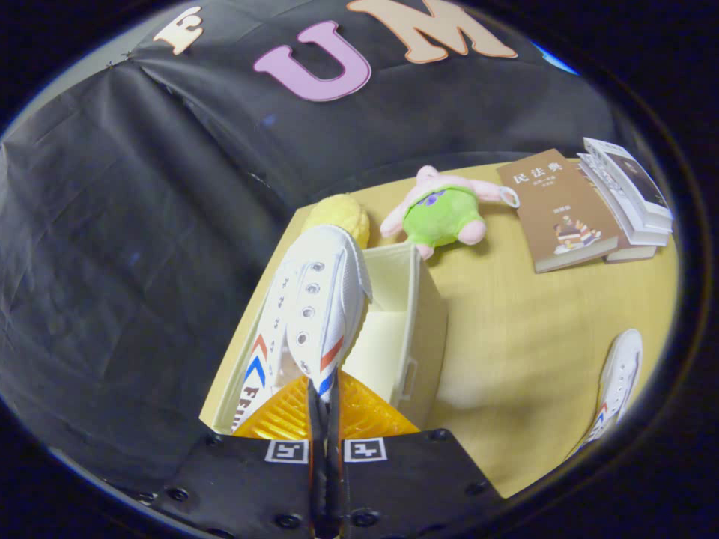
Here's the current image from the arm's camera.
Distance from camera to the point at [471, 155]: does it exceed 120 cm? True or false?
false

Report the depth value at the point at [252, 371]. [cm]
13.7 cm

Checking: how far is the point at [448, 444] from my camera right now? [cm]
6.0 cm

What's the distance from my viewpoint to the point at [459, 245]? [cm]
40.9 cm

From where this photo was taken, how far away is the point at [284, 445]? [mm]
59 mm

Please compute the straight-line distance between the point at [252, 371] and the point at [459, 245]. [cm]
38.8 cm

